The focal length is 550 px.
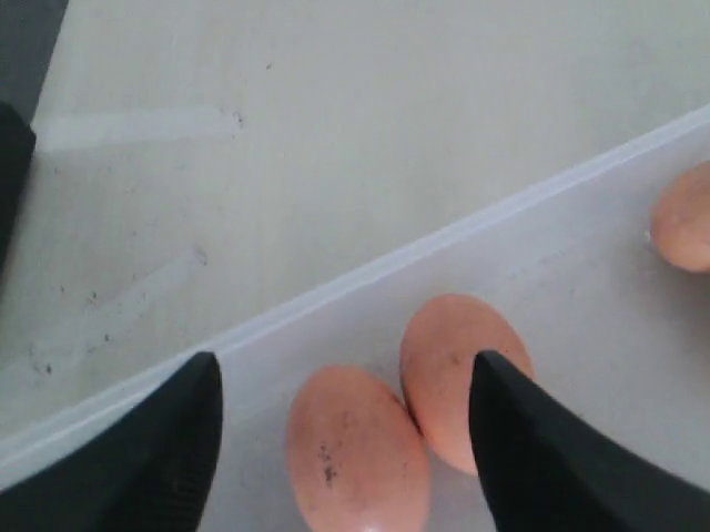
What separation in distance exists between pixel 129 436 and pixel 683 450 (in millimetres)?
196

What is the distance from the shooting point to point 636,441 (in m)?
0.20

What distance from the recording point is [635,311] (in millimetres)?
223

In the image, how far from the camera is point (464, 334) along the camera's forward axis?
17.2 centimetres

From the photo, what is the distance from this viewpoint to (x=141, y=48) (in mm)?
307

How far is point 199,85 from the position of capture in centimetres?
29.2

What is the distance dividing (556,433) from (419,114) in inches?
8.47

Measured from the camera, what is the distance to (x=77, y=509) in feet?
0.21

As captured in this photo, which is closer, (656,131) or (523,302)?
(523,302)

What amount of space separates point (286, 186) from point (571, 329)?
14.0 centimetres

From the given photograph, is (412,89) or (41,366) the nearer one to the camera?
(41,366)

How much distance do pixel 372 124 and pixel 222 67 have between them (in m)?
0.09

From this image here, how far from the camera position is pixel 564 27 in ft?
0.99

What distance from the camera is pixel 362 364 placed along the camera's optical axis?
0.22 metres

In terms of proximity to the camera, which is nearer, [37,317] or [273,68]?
[37,317]

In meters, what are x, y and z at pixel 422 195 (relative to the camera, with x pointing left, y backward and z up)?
(-0.032, -0.254, 0.022)

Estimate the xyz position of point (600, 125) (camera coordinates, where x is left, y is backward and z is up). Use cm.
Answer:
(-12.1, -26.8, 5.7)

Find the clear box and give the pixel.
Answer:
(365, 278)
